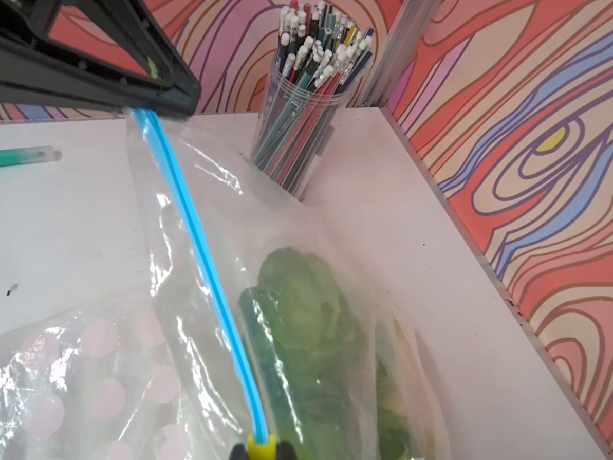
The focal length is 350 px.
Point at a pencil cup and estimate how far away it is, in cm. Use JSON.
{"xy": [293, 131], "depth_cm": 36.2}
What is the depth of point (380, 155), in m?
0.53
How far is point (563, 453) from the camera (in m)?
0.36
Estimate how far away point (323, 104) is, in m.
0.33
